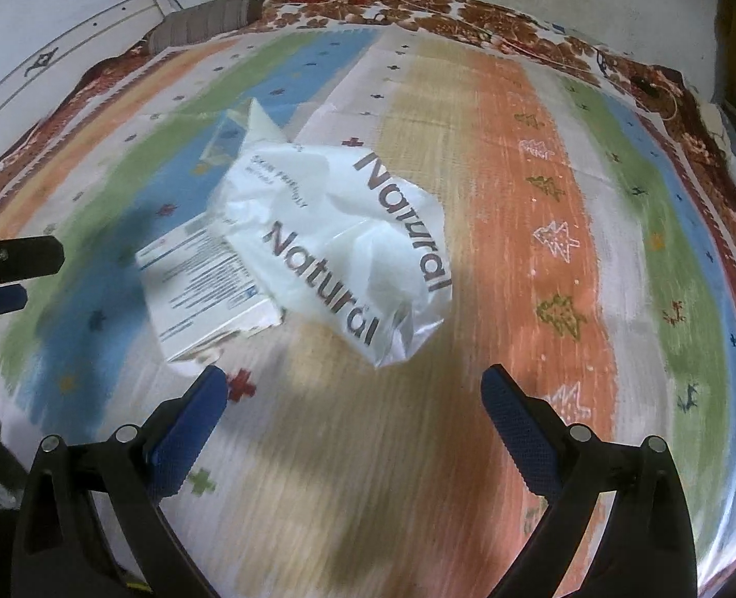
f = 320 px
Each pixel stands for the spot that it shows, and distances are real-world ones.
Quick check: how far is the spot at (498, 335) from the spot at (109, 146)? About 21.2 inches apart.
Need depth of the spot at (109, 146) from the camera. That's 12.3 inches.
What depth would a depth sensor at the camera report for the spot at (498, 335)? Around 7.3 inches.
What's the 3D distance the spot at (184, 203) to the spot at (214, 46)? approx 25.7 inches
What's the depth of the spot at (381, 353) in this frame? Approximately 6.4 inches.
What is the distance between the spot at (381, 353) and the spot at (129, 254), measured point to point? 8.8 inches
Quick one: the spot at (129, 254) nearer the lens than the spot at (214, 46)? Yes.
